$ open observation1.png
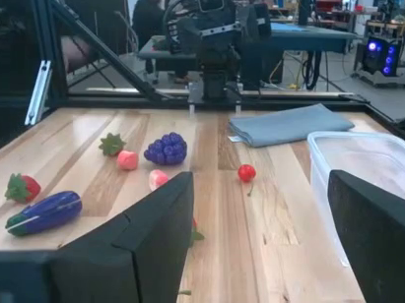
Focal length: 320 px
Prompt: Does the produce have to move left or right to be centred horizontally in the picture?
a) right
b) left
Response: a

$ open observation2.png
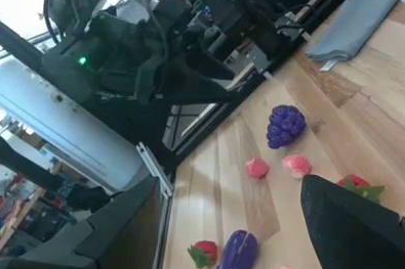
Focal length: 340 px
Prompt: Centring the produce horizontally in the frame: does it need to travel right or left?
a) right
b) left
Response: b

